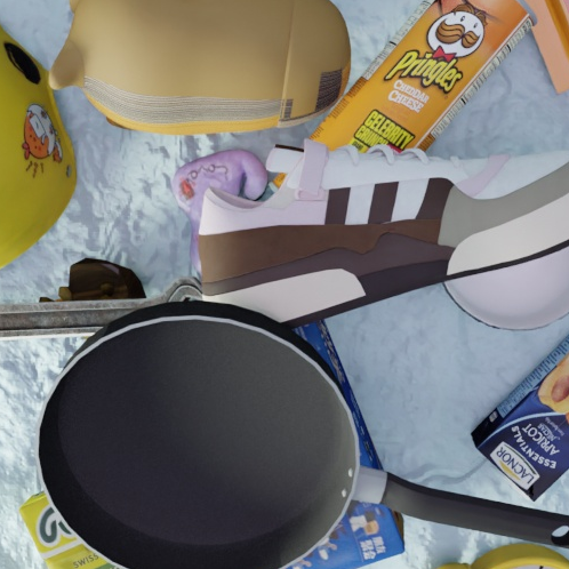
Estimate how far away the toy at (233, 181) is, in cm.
81.3
